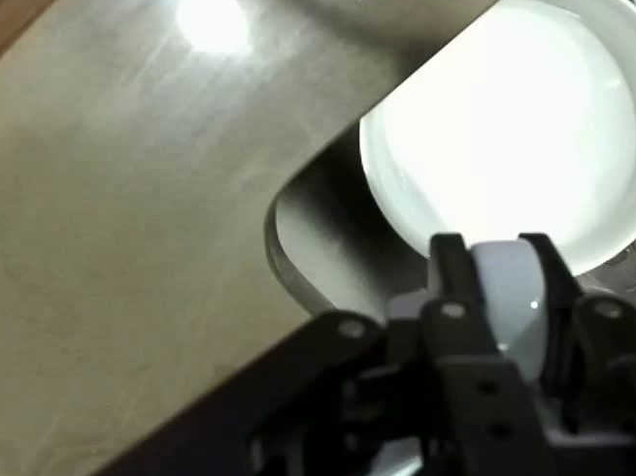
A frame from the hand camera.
Hey, which is nearer the camera, the white bowl at (528,122) or the counter at (110,215)? Tell me briefly.
It's the counter.

Who's farther from the camera here, the surface at (540,0) or the surface at (130,1)? Tell me briefly.
The farther one is the surface at (540,0).

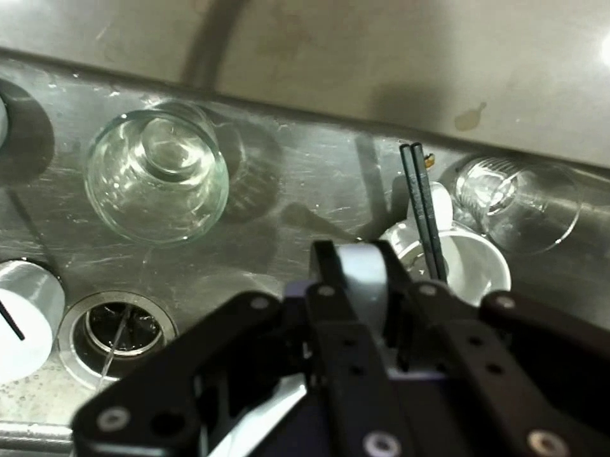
Hey, which is nearer the camera, the drain at (140,327) or the surface at (398,358)? Tell me briefly.
It's the surface at (398,358).

Who's farther from the camera here, the surface at (483,61) or the surface at (19,245)? Tell me briefly.
The farther one is the surface at (19,245).

